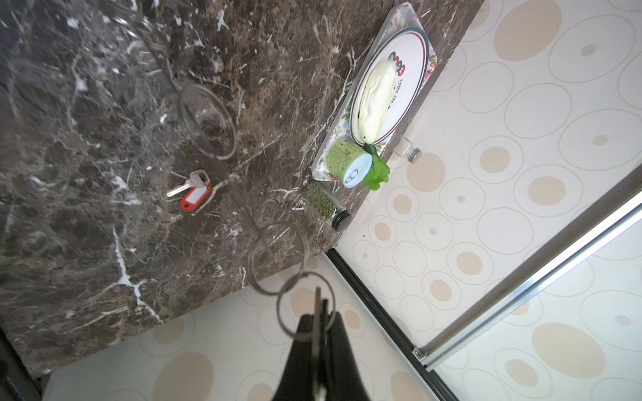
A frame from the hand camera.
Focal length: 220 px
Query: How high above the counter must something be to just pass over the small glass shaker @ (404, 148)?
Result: 86 millimeters
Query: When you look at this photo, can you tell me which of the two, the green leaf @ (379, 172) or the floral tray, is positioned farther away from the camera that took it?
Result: the green leaf
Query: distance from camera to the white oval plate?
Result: 382 millimeters
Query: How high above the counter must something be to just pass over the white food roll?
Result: 52 millimeters
